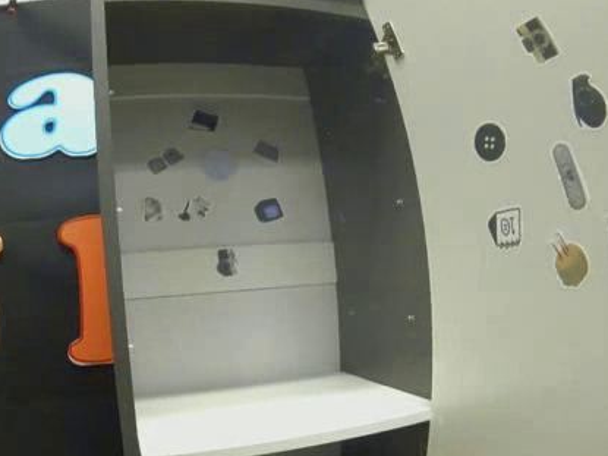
How far off is the point at x=432, y=166 from whoever took this picture?
A) 89.1 centimeters
B) 24.5 centimeters
C) 57.9 centimeters
D) 37.6 centimeters
C
Let me know the depth of the point at x=333, y=200.
A) 325.6 centimeters
B) 208.9 centimeters
C) 134.0 centimeters
D) 86.0 centimeters
D
Estimate depth: the point at x=54, y=252.
A) 55.4 centimeters
B) 85.1 centimeters
C) 36.0 centimeters
D) 130.8 centimeters
B
How distant is the point at x=333, y=200 from the point at x=270, y=62?
A) 60.6 centimeters
B) 32.3 centimeters
B
Identify the one closer to the camera: the point at x=270, y=62 or the point at x=435, y=184.
A) the point at x=435, y=184
B) the point at x=270, y=62
A
Could you estimate how far the point at x=115, y=446 is from the camera?
A) 80.2 centimeters
B) 143.0 centimeters
C) 45.0 centimeters
A
